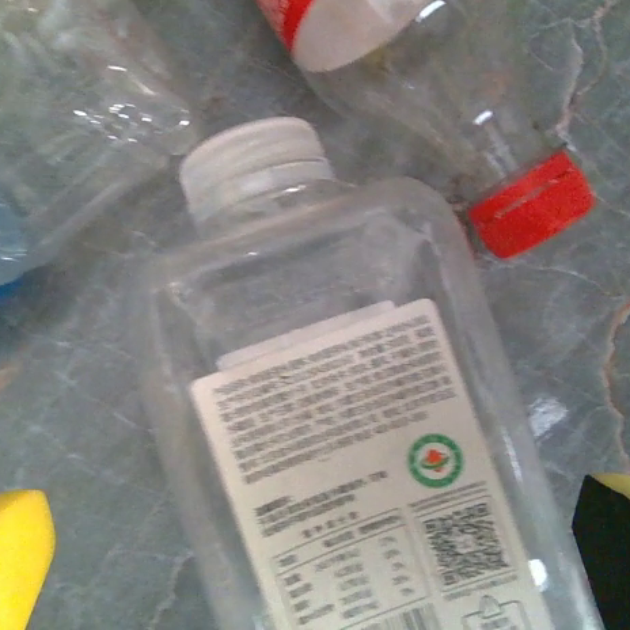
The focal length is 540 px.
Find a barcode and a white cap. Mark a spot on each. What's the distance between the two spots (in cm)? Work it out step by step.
Barcode: pixel (463, 538), depth ≈ 12.2 cm
White cap: pixel (264, 155), depth ≈ 13.3 cm
Offset in the image plane ≈ 10.2 cm
Depth offset = 13.3 − 12.2 = 1.1 cm
Distance = √(offset in the image plane² + depth offset²) = √(10.2² + 1.1²) = 10.3 cm
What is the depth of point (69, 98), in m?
0.117
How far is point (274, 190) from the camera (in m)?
0.132
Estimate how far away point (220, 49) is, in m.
0.179
